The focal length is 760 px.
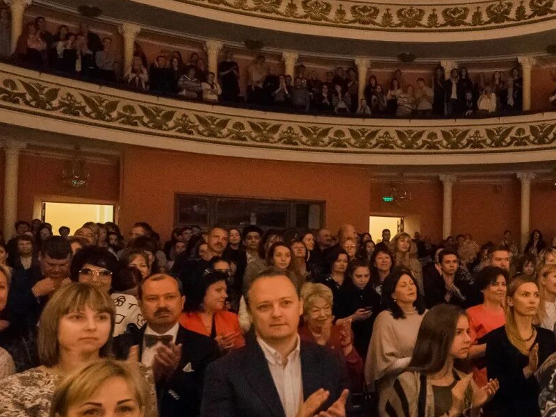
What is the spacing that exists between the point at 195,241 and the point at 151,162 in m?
6.57

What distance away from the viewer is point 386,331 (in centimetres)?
439

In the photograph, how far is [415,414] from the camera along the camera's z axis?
9.35 ft

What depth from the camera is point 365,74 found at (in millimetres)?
16789

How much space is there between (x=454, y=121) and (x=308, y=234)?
6893 millimetres

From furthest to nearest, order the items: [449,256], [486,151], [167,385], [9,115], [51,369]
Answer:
[486,151] > [9,115] > [449,256] > [167,385] > [51,369]

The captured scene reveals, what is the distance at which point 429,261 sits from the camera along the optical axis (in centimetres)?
777

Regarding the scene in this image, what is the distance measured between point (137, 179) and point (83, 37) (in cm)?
268

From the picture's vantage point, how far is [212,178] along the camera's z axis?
600 inches

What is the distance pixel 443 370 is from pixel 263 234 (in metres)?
8.96

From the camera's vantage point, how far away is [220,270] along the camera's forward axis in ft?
15.6

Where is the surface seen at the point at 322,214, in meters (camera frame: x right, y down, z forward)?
(0.97, 0.12, 15.87)

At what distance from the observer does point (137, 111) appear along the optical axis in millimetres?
14096

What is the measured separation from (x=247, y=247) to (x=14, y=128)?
6.30 metres

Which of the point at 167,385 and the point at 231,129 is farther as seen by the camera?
the point at 231,129

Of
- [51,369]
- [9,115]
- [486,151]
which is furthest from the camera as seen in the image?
[486,151]

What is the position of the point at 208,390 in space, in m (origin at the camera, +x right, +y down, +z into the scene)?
(-0.22, 0.62, 2.69)

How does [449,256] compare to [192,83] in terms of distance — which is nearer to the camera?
[449,256]

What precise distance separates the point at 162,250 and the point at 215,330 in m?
6.42

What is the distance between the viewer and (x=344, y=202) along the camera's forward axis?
15935 millimetres

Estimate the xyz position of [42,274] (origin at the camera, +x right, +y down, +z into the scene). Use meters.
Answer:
(-1.48, 0.42, 5.23)

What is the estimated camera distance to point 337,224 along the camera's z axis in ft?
52.1

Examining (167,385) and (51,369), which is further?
(167,385)
